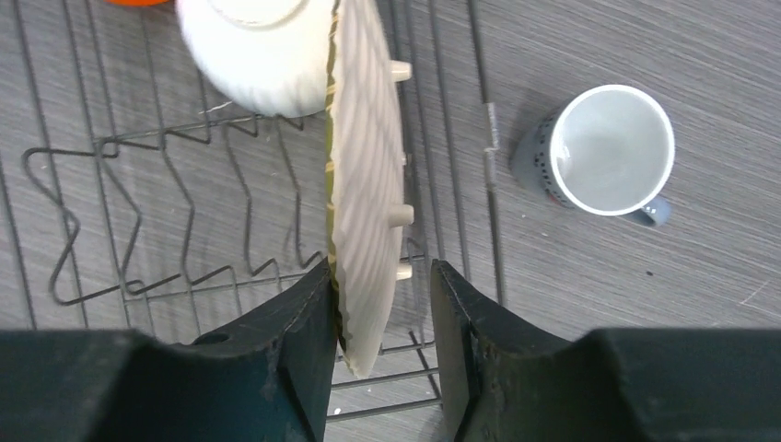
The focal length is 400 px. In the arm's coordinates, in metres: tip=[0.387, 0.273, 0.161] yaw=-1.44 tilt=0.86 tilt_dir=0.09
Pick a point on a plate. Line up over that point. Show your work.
Plate: at (369, 214)
Spot straight below the gripper: (384, 267)
Error right in the image ≈ -0.005 m
Error up in the image ≈ 0.020 m
Image right, in the arm's axes = (cos(yaw), sin(yaw)) = (cos(-1.44), sin(-1.44)) = (0.130, -0.991)
Image up, in the arm's axes = (-sin(yaw), cos(yaw)) = (0.991, 0.130)
Move = error right · image right + error up · image up = -0.005 · (0.130, -0.991) + 0.020 · (0.991, 0.130) = (0.019, 0.008) m
New position = tip + move = (0.387, 0.273) + (0.019, 0.008) = (0.406, 0.281) m
Distance to move = √(0.019² + 0.008²) = 0.021 m
Lined up before the move (within 0.02 m)? 0.021 ≥ 0.02, so no
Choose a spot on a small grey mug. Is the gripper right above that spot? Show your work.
Small grey mug: at (595, 156)
Spot straight below the gripper: (384, 267)
Error right in the image ≈ 0.140 m
Error up in the image ≈ 0.058 m
Image right, in the arm's axes = (cos(yaw), sin(yaw)) = (cos(-1.44), sin(-1.44)) = (0.130, -0.991)
Image up, in the arm's axes = (-sin(yaw), cos(yaw)) = (0.991, 0.130)
Move = error right · image right + error up · image up = 0.140 · (0.130, -0.991) + 0.058 · (0.991, 0.130) = (0.076, -0.131) m
New position = tip + move = (0.387, 0.273) + (0.076, -0.131) = (0.463, 0.142) m
Distance to move = √(0.076² + (-0.131)²) = 0.151 m
Lined up (within 0.02 m)? 0.151 ≥ 0.02, so no
